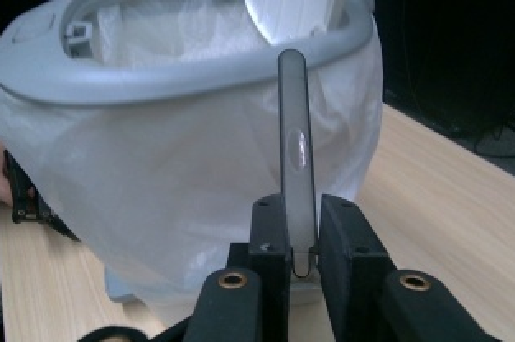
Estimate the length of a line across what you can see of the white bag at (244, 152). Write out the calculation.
Real size ≈ 19.8 cm
Endpoints: (10, 152), (372, 152)
Size in the image = 372 - 10 = 362 px
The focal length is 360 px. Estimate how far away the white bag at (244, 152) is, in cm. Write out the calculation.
Depth = focal length * real size / size in the image = 360 * 19.8 / 362 = 19.7 cm
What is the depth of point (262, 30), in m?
0.271
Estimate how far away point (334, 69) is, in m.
0.173
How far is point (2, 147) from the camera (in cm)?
39.7
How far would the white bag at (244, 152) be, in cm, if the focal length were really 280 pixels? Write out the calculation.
Depth = focal length * real size / size in the image = 280 * 19.8 / 362 = 15.3 cm
